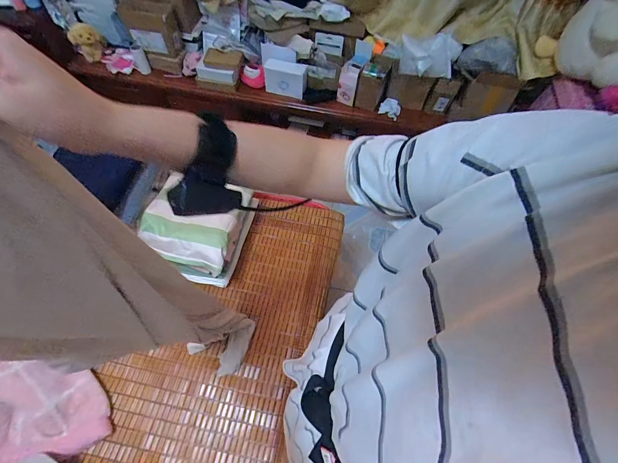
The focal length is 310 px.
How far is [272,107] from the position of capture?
130.4 cm

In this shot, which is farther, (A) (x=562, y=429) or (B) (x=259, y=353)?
(B) (x=259, y=353)

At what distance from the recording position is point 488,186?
0.707 ft

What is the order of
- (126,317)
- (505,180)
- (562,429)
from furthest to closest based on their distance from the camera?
1. (126,317)
2. (505,180)
3. (562,429)

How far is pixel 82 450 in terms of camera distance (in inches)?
27.77

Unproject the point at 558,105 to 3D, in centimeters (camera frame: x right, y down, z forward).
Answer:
(79.1, -40.0, 97.5)

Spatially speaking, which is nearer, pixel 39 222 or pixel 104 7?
pixel 39 222

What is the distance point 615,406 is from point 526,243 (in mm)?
89

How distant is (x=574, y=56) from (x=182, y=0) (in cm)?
138.0

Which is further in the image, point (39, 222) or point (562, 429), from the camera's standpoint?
point (39, 222)

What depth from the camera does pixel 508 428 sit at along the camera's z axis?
167 millimetres

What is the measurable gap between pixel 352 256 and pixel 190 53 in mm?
1173

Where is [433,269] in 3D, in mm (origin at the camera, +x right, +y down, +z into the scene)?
(98, 30, 241)

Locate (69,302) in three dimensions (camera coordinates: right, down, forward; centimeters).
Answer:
(-24.0, 7.2, 30.9)

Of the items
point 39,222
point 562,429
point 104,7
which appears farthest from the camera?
point 104,7

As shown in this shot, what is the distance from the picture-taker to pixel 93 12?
1.30m

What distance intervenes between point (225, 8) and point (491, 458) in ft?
4.86

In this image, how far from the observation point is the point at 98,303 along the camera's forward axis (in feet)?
1.15

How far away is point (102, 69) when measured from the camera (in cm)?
135.4

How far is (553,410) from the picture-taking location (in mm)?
154

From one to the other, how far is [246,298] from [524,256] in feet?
2.64

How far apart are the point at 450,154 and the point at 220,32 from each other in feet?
4.63

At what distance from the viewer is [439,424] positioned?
0.658ft
